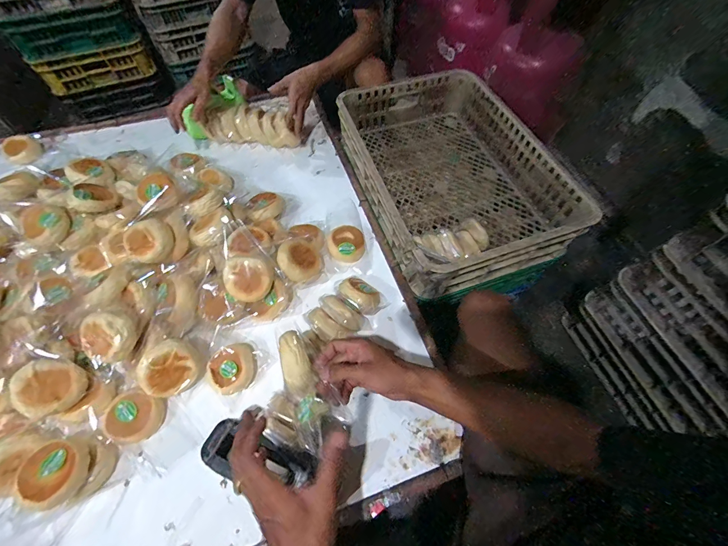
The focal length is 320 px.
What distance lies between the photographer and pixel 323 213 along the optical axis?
0.80 metres

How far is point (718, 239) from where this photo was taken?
0.55 meters

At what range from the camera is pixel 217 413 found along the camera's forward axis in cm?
59.4

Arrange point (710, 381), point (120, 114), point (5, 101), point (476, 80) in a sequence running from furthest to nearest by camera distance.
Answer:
point (120, 114) > point (5, 101) > point (476, 80) > point (710, 381)

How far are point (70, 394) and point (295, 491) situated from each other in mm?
492

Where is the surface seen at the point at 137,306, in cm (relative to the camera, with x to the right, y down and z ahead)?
(-43.4, 6.5, 61.9)

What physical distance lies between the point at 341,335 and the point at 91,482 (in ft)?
1.51

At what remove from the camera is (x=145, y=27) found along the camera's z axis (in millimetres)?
1274

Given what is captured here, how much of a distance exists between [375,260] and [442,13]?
768 mm

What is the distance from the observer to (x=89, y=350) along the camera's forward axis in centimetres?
55.8

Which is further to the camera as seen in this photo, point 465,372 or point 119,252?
point 119,252

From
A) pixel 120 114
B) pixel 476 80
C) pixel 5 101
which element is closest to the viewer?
pixel 476 80

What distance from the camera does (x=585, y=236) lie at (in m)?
0.69

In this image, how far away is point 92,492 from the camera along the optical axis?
515 mm

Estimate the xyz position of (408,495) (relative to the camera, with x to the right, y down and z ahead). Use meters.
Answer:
(0.072, 0.359, 0.519)

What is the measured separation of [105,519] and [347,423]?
40.9 cm

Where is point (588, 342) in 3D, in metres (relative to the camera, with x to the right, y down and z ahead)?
(0.615, 0.190, 0.881)

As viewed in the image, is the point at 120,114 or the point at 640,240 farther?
the point at 120,114

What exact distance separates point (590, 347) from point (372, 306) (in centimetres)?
66.5

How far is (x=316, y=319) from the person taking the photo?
600 millimetres

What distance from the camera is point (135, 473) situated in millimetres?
546

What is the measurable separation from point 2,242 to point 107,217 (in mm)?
232

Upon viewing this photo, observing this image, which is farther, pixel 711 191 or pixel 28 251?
pixel 28 251
